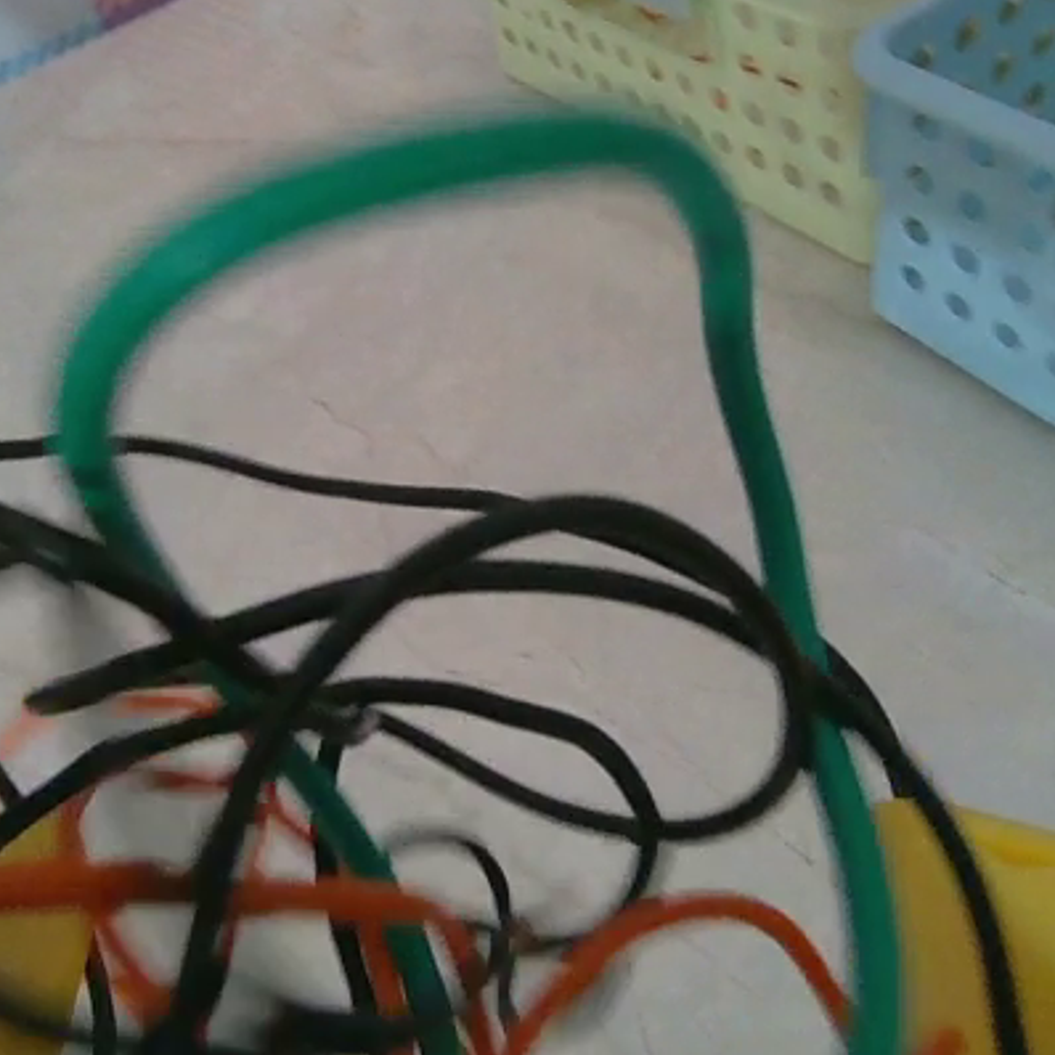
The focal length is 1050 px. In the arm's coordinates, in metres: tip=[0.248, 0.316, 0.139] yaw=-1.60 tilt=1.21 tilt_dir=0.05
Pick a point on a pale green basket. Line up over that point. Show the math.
Pale green basket: at (698, 38)
Where the gripper would land: below the picture
Offset right in the picture ≈ 0.058 m
Offset up in the picture ≈ 0.253 m
Picture right, in the arm's axes = (cos(yaw), sin(yaw)) = (cos(-1.60), sin(-1.60)) = (-0.029, -1.000)
Picture up, in the arm's axes = (-sin(yaw), cos(yaw)) = (1.000, -0.029)
Move = offset right × picture right + offset up × picture up = 0.058 × (-0.029, -1.000) + 0.253 × (1.000, -0.029) = (0.251, -0.065) m
Target = tip + move = (0.248, 0.316) + (0.251, -0.065) = (0.499, 0.251) m
Distance to move = √(0.251² + (-0.065)²) = 0.259 m
Already lined up (within 0.02 m)? 0.259 ≥ 0.02, so no
